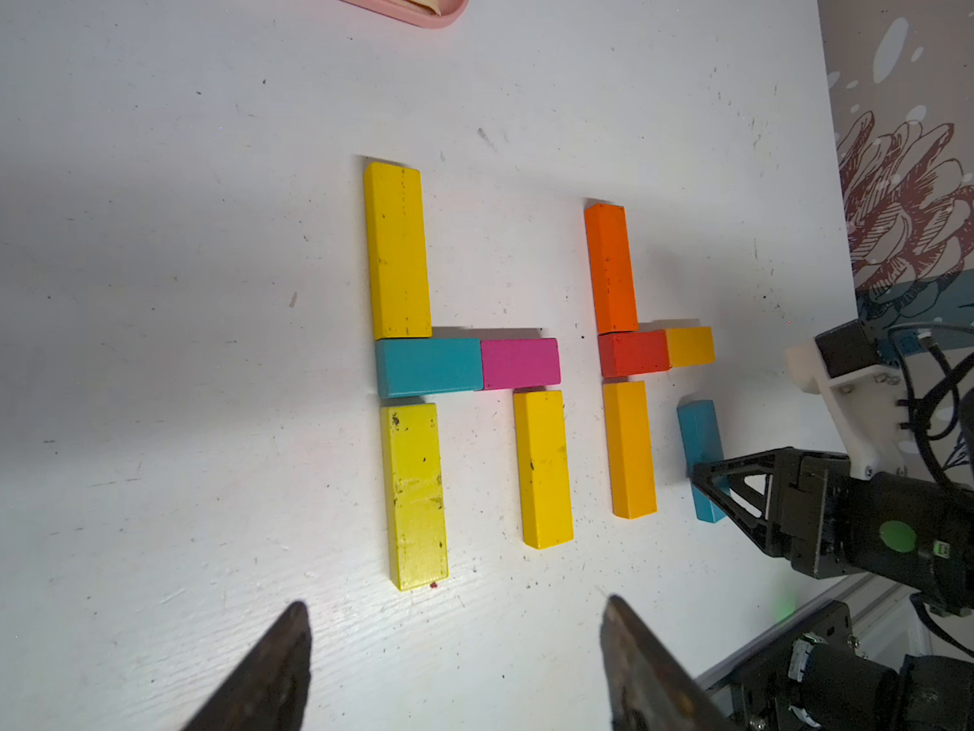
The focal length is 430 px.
Question: Which of the long yellow block at x=537, y=407 or the long orange block at x=605, y=216 is the shorter distance from the camera?
Answer: long yellow block

Question: narrower than 1 cm, the long yellow block at x=537, y=407?
Answer: no

